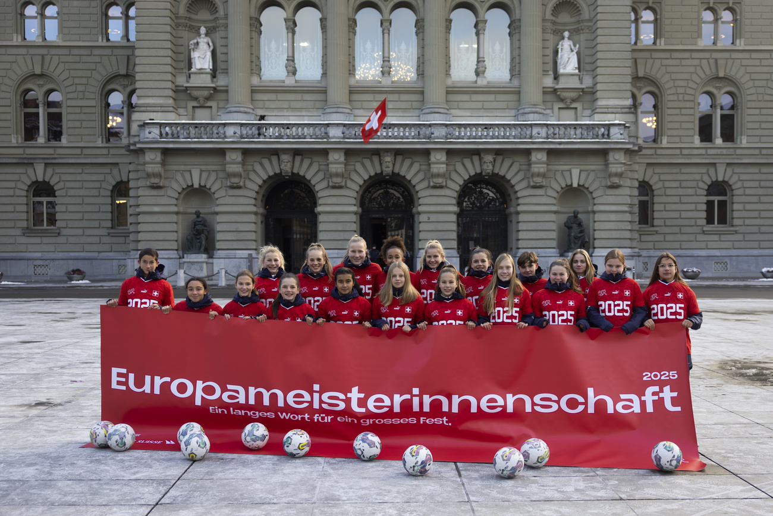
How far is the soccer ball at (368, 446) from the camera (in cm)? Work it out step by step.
Edges: (367, 431), (367, 460)
True span ~ 26.3 cm
Apparent span = 460 - 431 = 29 px
Focal length ~ 610 px
Distance from the camera = focal length * true span / apparent span = 610 * 26.3 / 29 = 553.2 cm
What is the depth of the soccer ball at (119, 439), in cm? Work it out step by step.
Edges: (106, 437), (135, 437)
True span ~ 27.0 cm
Apparent span = 135 - 106 = 29 px
Distance from the camera = focal length * true span / apparent span = 610 * 27.0 / 29 = 567.9 cm
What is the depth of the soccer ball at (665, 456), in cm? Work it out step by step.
Edges: (651, 456), (682, 456)
True span ~ 26.2 cm
Apparent span = 682 - 651 = 31 px
Distance from the camera = focal length * true span / apparent span = 610 * 26.2 / 31 = 515.5 cm
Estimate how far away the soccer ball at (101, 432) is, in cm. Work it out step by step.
Edges: (106, 420), (98, 447)
True span ~ 26.7 cm
Apparent span = sqrt((106 - 98)**2 + (447 - 420)**2) = 28 px
Distance from the camera = focal length * true span / apparent span = 610 * 26.7 / 28 = 581.7 cm
